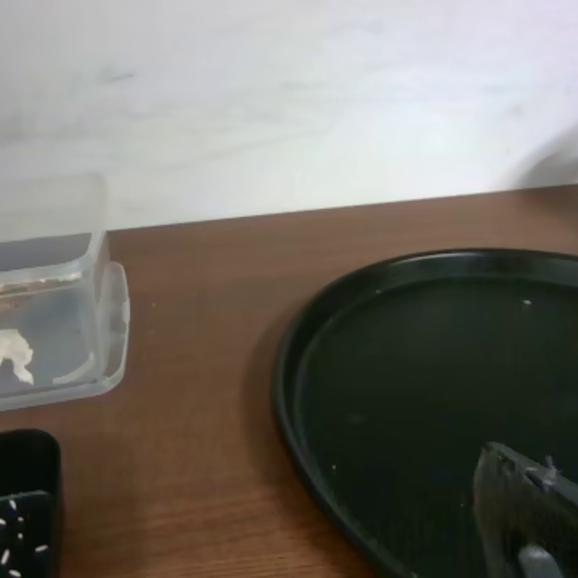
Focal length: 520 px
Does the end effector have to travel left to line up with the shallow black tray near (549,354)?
nope
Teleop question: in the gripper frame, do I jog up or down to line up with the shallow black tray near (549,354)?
down
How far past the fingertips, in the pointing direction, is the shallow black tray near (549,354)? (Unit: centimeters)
24.7
